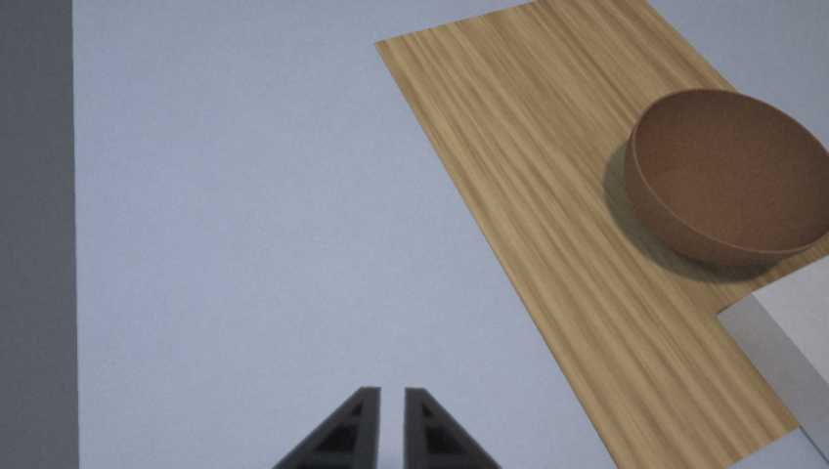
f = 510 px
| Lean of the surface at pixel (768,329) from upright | 0 deg |
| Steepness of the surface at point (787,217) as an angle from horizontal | 57 deg |
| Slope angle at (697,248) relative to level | 77 deg |
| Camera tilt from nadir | 30 deg |
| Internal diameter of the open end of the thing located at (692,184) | 0.13 m |
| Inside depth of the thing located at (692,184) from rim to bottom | 0.06 m |
